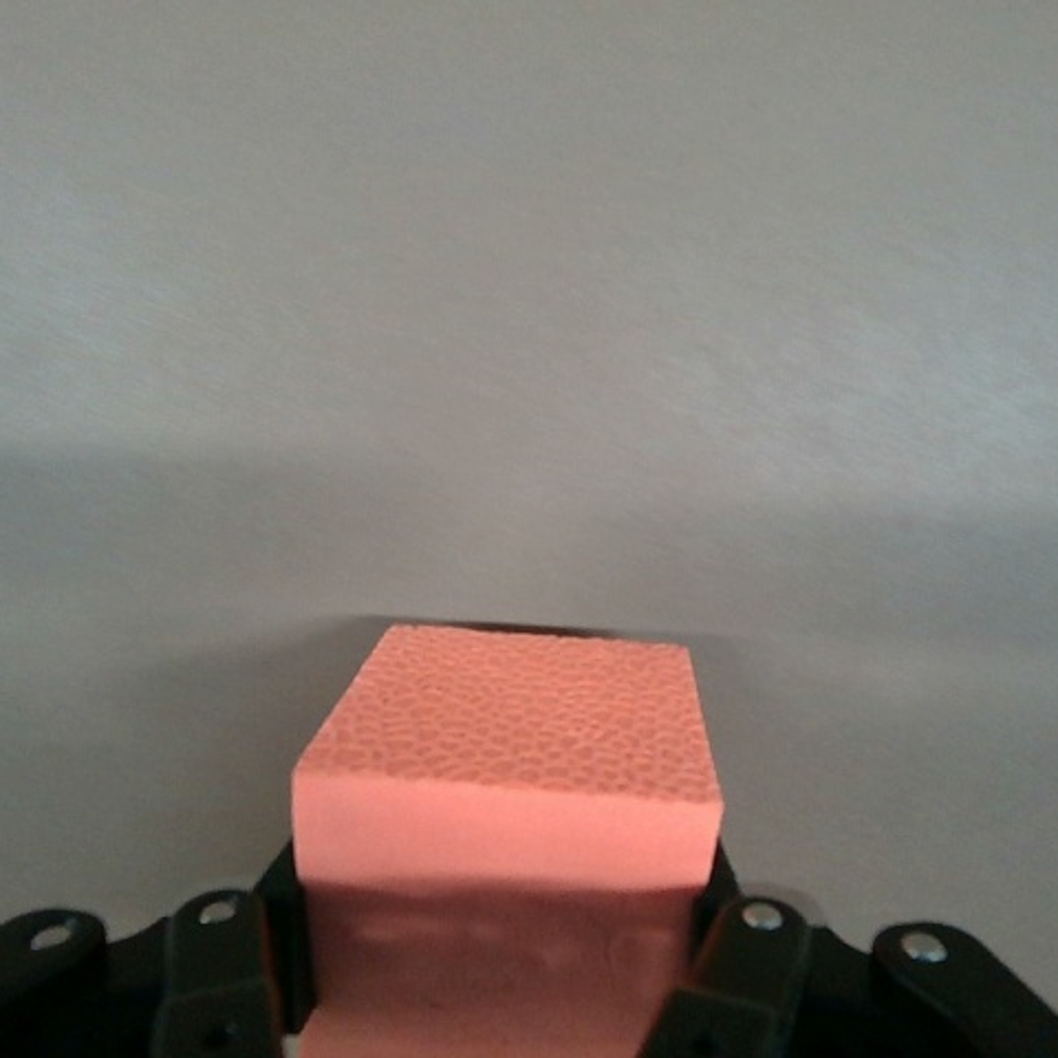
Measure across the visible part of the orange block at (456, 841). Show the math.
Actual size ~ 5.9 cm
Endpoints: (296, 841), (715, 841)
Size in pixels = 715 - 296 = 419 px
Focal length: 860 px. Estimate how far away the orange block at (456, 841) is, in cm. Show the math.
Distance = focal length * actual size / size in pixels = 860 * 5.9 / 419 = 12.1 cm
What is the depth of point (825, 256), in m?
0.191
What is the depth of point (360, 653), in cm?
19.2
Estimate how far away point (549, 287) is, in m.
0.187
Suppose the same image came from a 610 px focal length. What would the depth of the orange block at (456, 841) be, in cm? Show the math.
Distance = focal length * actual size / size in pixels = 610 * 5.9 / 419 = 8.6 cm
